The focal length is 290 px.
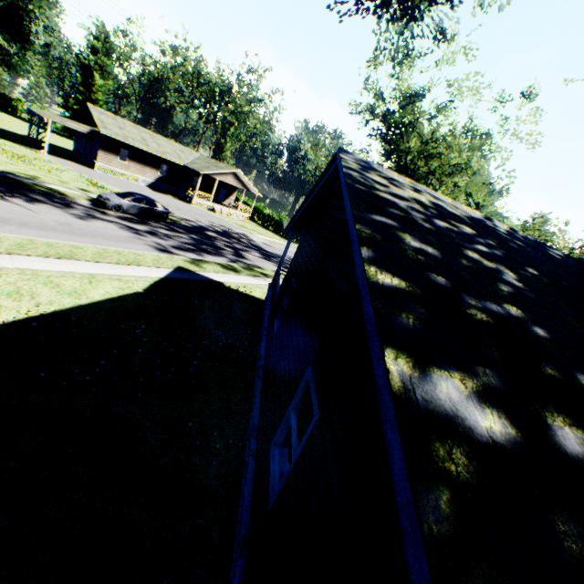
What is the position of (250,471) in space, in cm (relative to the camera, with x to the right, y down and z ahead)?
(-74, 318, 518)

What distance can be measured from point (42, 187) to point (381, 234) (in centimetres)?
2519

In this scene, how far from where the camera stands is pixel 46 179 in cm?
2233

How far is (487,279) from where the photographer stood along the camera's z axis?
9.01 ft

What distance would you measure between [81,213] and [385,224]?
68.7 ft

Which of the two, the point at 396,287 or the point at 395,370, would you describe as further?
the point at 396,287

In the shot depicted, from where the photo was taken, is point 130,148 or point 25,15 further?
point 25,15

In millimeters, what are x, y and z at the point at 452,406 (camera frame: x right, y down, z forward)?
(675, 483, 1231)

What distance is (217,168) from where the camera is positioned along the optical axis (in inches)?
1587

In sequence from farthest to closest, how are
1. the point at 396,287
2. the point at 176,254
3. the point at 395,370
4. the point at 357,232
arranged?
the point at 176,254, the point at 357,232, the point at 396,287, the point at 395,370

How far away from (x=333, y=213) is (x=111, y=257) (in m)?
11.6

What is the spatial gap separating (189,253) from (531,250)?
59.5 feet

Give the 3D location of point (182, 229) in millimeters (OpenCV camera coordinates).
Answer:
(-9261, -5265, 24594)

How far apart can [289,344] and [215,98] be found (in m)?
75.6

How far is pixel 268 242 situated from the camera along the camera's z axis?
118ft

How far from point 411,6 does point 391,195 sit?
22.5 meters

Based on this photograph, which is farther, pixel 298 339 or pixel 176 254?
pixel 176 254

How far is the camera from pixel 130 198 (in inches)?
846

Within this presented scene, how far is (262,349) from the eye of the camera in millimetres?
9250

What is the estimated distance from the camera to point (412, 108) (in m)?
20.9

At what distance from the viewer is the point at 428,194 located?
16.8 feet

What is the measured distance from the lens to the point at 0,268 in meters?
9.42

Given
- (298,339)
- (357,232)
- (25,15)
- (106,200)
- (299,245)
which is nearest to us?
(357,232)
